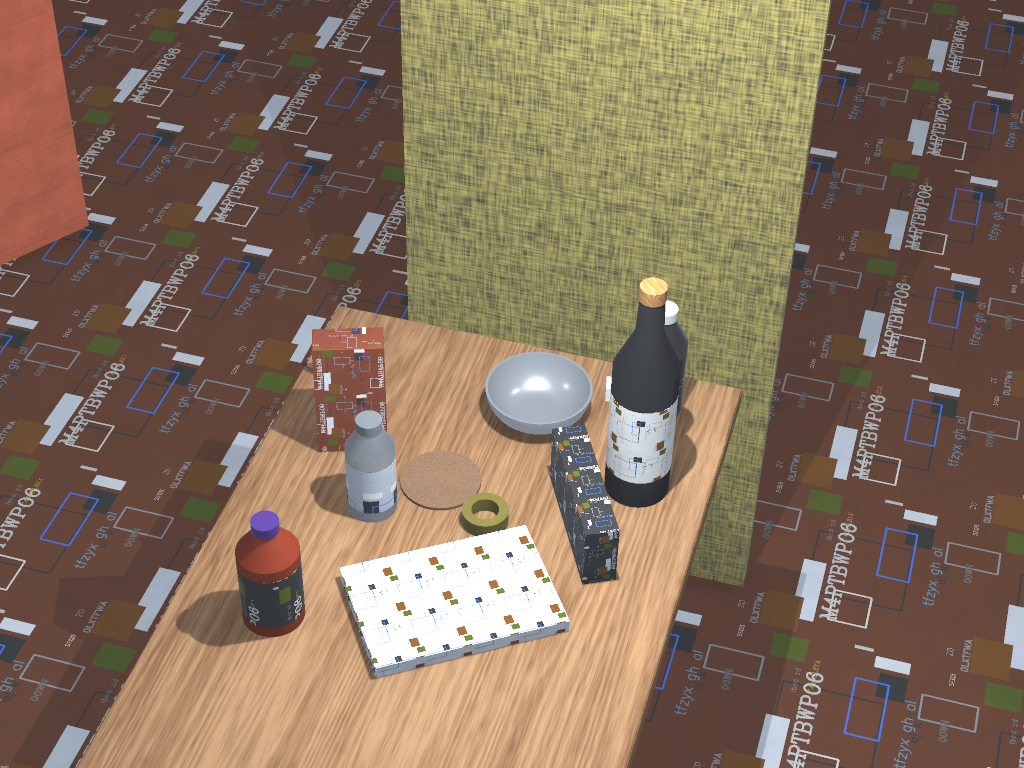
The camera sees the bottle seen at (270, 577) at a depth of 1.99 m.
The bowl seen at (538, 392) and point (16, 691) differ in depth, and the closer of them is the bowl seen at (538, 392).
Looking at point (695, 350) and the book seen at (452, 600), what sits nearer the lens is the book seen at (452, 600).
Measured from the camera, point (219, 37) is 4.20 m away.
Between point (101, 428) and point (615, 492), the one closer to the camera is point (615, 492).
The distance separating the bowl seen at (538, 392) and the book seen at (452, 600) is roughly 0.36 m.
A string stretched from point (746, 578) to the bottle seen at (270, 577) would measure 1.23 m.
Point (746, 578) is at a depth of 3.05 m.
